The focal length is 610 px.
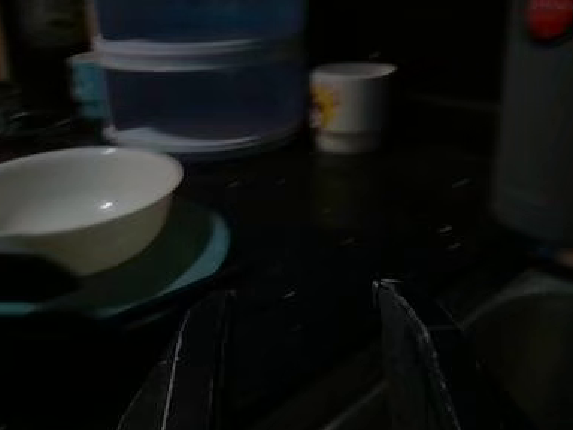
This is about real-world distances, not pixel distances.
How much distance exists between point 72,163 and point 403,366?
0.408 meters

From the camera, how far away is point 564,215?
0.434 meters

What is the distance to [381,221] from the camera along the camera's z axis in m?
0.477

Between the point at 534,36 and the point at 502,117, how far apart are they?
0.071 m

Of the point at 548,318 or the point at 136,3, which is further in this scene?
the point at 136,3

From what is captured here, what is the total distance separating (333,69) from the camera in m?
0.662

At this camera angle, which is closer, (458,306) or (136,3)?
(458,306)

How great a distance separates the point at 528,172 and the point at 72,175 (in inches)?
13.26

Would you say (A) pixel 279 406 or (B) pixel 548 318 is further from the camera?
(B) pixel 548 318

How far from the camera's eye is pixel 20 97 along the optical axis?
84.4 cm

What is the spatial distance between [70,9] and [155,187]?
533mm

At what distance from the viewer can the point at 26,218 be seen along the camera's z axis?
427 millimetres

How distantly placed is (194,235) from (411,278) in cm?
15.9

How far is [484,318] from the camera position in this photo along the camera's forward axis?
1.367 ft

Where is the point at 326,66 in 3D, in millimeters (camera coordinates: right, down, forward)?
(42, -163, 664)

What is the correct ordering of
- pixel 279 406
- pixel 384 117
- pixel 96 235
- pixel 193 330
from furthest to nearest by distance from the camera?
pixel 384 117, pixel 96 235, pixel 279 406, pixel 193 330

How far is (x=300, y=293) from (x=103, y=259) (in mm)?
125

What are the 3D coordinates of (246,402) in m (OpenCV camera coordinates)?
(-0.019, 0.086, 0.277)

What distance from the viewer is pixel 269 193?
53.5cm

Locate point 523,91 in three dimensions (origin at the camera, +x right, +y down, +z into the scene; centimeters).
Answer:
(16.5, -8.6, 42.7)

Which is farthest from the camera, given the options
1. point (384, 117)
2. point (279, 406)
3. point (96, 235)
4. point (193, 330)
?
point (384, 117)

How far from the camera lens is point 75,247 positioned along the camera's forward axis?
357 mm

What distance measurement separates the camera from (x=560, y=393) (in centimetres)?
44.7
